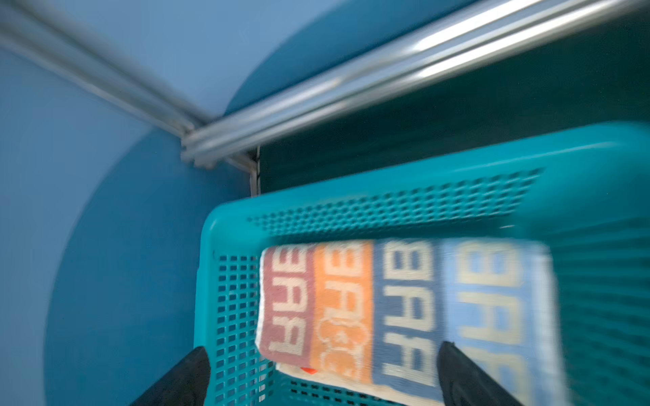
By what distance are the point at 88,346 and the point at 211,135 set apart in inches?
9.39

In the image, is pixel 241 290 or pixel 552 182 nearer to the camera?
pixel 552 182

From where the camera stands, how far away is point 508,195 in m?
0.195

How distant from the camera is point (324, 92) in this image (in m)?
0.257

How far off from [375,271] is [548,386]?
0.473 ft

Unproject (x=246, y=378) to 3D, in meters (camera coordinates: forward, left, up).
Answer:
(0.271, 0.091, -0.188)

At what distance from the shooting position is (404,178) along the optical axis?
0.185 metres

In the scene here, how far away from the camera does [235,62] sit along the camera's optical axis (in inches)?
9.86

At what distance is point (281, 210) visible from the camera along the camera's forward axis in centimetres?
23.9

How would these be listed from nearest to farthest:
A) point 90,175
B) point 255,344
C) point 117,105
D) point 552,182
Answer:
point 552,182, point 90,175, point 117,105, point 255,344

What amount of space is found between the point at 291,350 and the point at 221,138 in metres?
0.262

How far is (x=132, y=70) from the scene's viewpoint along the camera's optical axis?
0.230 meters

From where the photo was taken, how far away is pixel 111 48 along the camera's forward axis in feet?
0.694

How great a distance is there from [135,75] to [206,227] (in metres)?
0.163

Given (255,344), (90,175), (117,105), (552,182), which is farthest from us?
(255,344)

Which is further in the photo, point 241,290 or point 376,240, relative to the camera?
point 241,290

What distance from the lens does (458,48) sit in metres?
0.210

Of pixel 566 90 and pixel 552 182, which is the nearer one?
pixel 552 182

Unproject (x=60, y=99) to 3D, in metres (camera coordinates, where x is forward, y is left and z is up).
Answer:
(0.201, 0.232, 0.092)

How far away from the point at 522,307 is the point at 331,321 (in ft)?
0.558

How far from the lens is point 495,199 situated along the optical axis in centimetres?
20.2

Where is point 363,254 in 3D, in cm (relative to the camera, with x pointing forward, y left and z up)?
(24.3, -4.3, -4.4)

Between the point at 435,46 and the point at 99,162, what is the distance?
0.343 metres
